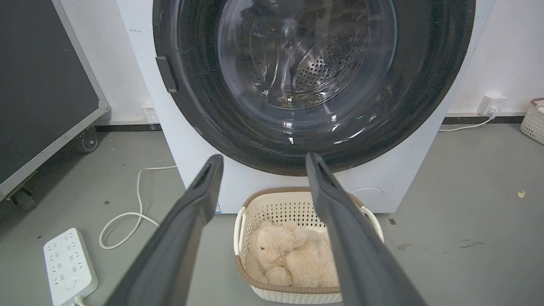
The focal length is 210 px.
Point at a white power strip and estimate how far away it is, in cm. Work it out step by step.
Pixel: (72, 279)
Edge pixels: (47, 275), (90, 260)
Size in pixels = √((90 - 47)² + (275 - 260)²) = 46 px
Physical size ≈ 11.6 cm
Depth = focal length × physical size / size in pixels = 210 × 11.6 / 46 = 53.0 cm
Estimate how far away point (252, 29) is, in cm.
36.6
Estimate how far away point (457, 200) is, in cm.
67.4
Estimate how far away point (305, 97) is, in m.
0.45
